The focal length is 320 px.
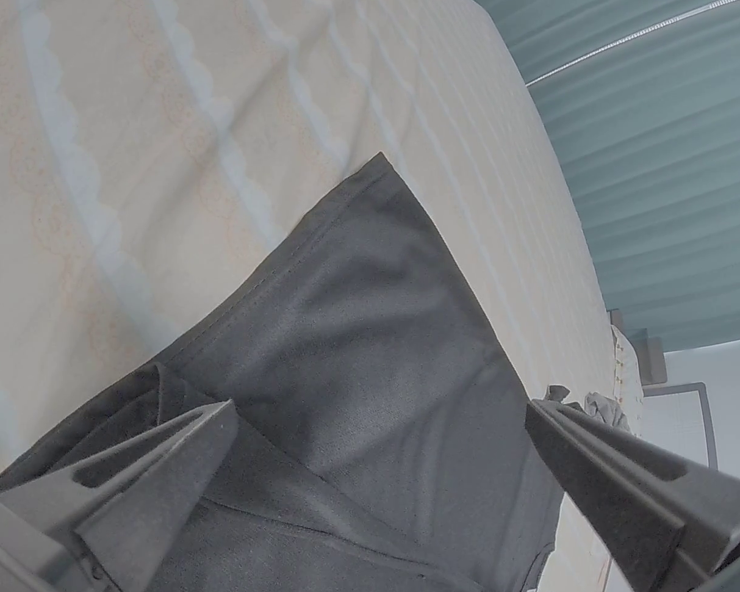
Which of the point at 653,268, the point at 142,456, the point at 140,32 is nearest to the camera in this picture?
the point at 142,456

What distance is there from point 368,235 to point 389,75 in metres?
0.19

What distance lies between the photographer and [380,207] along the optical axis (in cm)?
21.7

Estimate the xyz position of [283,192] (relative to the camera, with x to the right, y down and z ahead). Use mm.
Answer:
(-51, -60, 175)

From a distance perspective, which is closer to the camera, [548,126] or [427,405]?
[427,405]

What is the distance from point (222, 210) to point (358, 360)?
111 millimetres

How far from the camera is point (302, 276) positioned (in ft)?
0.54

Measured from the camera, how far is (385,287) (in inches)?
8.29

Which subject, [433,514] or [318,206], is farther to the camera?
[433,514]

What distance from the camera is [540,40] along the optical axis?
1002mm

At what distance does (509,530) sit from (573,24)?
1.68 meters

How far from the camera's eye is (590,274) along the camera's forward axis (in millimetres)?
1053

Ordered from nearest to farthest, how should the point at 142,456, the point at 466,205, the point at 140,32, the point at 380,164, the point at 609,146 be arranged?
1. the point at 142,456
2. the point at 140,32
3. the point at 380,164
4. the point at 466,205
5. the point at 609,146

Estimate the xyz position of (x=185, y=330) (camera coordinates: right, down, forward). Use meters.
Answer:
(-0.083, 0.017, 0.131)

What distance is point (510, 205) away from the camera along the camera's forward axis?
0.45 m

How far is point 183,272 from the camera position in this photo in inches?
5.22

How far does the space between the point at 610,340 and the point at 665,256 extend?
0.57 m

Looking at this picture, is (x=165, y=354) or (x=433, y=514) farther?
(x=433, y=514)

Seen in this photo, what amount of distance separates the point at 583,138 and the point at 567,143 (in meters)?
0.08

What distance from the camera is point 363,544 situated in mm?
162

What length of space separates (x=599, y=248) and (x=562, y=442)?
1768 mm

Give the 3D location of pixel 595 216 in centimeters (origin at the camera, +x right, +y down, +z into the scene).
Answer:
(111.9, -36.7, 132.2)

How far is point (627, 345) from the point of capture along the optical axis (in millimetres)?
1231
